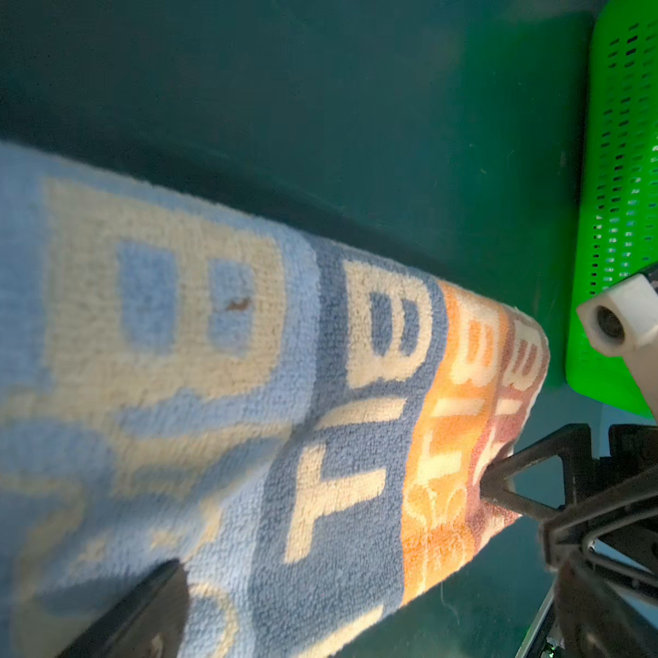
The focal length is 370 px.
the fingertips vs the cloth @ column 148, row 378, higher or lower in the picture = lower
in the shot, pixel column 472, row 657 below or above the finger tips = below
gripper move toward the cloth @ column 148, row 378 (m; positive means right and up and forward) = [-0.044, +0.048, +0.002]
